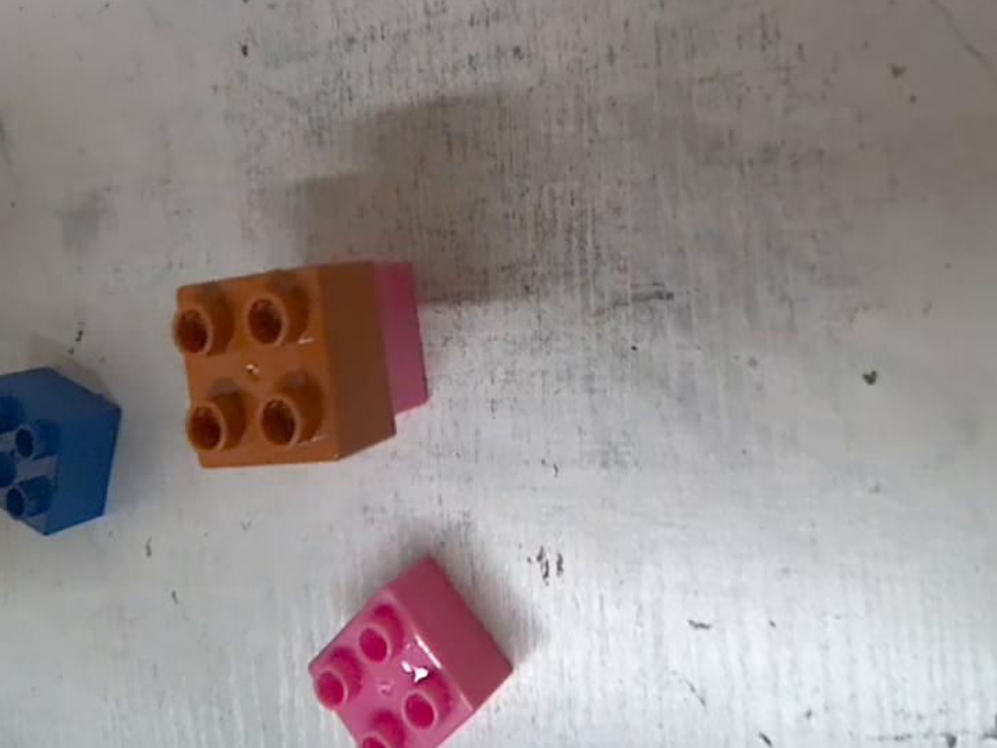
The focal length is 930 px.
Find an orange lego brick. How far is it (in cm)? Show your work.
Location: (277, 339)
Endpoints: (186, 380), (384, 355)
Apparent size = sqrt((384 - 186)^2 + (380 - 355)^2) = 200 px
Physical size ≈ 3.6 cm
Depth = focal length * physical size / apparent size = 930 * 3.6 / 200 = 16.7 cm
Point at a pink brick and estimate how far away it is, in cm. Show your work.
Location: (417, 663)
Endpoints: (346, 727), (471, 612)
Apparent size = sqrt((471 - 346)^2 + (727 - 612)^2) = 170 px
Physical size ≈ 3.6 cm
Depth = focal length * physical size / apparent size = 930 * 3.6 / 170 = 19.7 cm
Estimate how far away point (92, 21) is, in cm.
25.3
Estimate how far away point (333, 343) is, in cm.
16.2
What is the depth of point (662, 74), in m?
0.19
